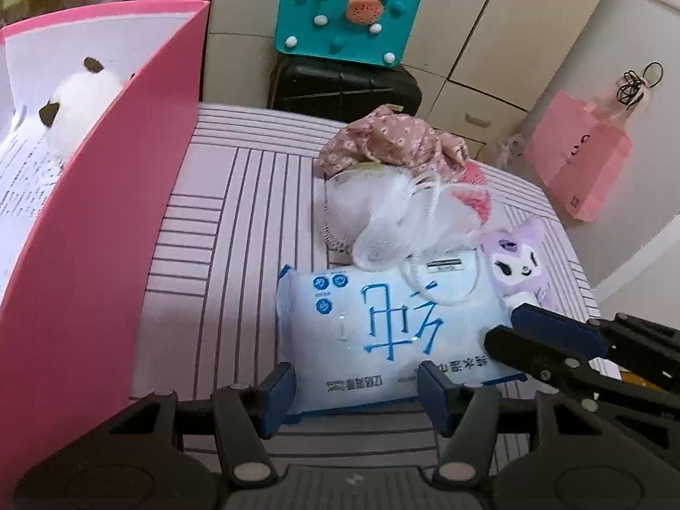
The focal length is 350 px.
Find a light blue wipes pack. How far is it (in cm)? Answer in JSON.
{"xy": [357, 332], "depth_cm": 16.4}
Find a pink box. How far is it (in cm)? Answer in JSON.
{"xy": [56, 371], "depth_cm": 6.7}
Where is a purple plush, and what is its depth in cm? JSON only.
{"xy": [518, 267], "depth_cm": 21.4}
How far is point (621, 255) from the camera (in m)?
0.645
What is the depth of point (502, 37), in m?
0.739
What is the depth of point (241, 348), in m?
0.168
